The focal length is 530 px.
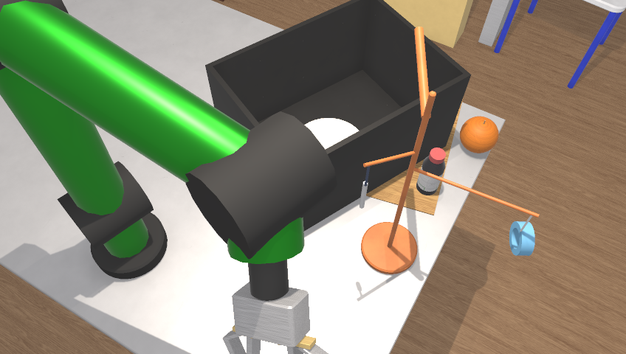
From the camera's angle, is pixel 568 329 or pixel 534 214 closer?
pixel 534 214

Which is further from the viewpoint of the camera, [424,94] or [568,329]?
[568,329]

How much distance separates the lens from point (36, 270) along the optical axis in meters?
1.00

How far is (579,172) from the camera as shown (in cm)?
220.4

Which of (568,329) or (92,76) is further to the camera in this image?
(568,329)

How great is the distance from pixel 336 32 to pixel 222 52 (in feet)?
1.12

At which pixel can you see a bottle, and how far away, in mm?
[433,167], 1028 mm

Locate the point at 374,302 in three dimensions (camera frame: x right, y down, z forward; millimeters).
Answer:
(113, 231, 972)

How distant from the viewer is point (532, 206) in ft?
6.92

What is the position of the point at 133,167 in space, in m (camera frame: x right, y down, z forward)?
(-0.384, -0.021, 1.138)

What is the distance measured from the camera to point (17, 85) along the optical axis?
583 mm

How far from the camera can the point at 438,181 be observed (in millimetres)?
1065

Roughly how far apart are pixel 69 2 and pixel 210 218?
3.847 ft

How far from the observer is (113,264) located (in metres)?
0.97

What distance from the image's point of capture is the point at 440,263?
6.456 ft

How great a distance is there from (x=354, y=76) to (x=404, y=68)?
17.0cm

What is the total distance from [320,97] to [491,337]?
110.3 cm

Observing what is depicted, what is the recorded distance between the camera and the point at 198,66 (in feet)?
4.30
